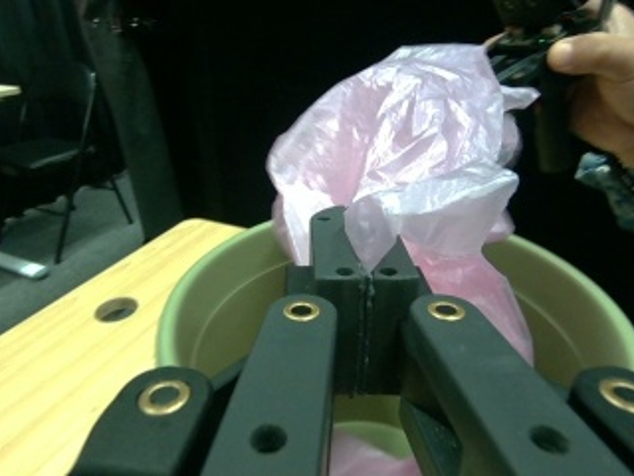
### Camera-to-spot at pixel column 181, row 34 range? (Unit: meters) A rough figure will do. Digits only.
1.4

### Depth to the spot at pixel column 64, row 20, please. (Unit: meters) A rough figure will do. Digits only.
2.2

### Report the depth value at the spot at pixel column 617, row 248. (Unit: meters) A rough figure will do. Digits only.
1.1

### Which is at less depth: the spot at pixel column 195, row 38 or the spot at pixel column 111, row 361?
spot at pixel column 111, row 361

